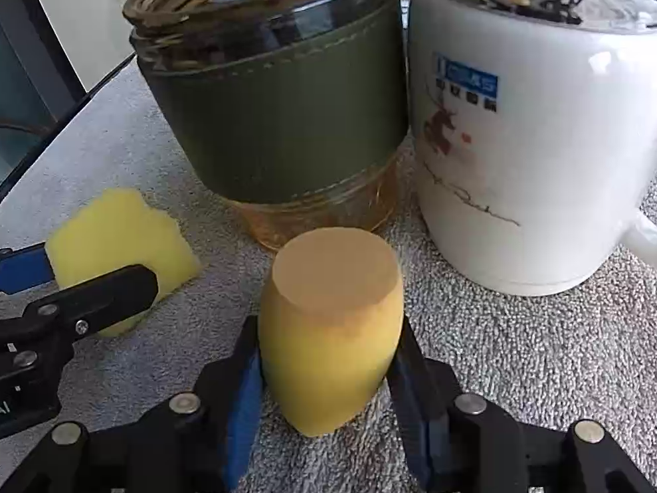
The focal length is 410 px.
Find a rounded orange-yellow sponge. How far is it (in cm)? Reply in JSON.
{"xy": [331, 335], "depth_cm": 9.0}
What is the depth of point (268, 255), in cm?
16.8
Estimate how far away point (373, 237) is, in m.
0.111
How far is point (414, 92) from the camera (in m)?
0.111
